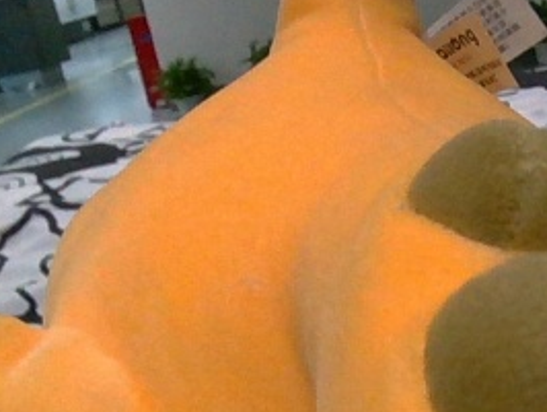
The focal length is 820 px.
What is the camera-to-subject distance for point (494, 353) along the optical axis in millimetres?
58

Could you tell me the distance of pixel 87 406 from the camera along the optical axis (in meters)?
0.126

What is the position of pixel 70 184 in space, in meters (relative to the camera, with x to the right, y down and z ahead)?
(-0.250, -0.023, 1.081)

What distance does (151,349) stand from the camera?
0.127 metres

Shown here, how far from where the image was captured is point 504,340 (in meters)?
0.057

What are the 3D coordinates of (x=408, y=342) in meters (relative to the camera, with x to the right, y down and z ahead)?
(0.011, 0.011, 0.065)

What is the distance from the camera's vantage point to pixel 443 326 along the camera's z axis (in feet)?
0.205

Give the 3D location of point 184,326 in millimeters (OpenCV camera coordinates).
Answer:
(-13, 18, 124)

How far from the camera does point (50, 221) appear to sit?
0.963 meters

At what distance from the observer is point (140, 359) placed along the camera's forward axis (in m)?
0.128

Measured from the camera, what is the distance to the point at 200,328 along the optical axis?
0.123 metres

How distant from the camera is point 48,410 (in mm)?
126
